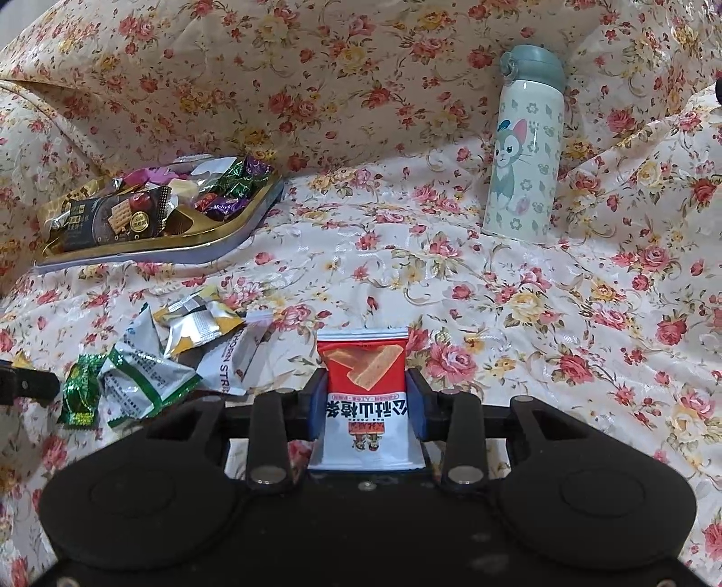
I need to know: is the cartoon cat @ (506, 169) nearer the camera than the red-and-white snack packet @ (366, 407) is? No.
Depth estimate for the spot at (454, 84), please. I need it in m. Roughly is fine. 0.29 m.
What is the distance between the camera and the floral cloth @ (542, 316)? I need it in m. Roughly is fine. Depth: 0.20 m.
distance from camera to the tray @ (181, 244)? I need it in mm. It's roughly 235 mm from the lens.
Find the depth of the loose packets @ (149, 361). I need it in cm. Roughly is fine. 14 cm from the camera.
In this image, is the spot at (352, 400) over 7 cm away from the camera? Yes.
